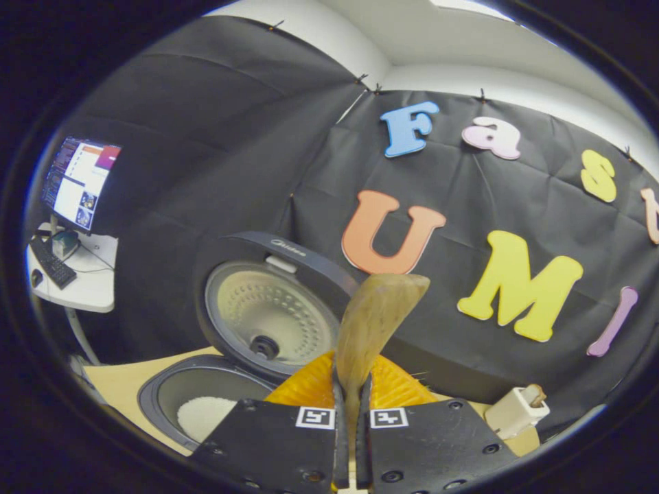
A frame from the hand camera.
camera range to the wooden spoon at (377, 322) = 4 inches
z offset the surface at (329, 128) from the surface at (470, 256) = 16 inches
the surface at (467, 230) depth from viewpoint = 25 inches
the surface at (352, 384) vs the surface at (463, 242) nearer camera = the surface at (352, 384)
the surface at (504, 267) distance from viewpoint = 21 inches
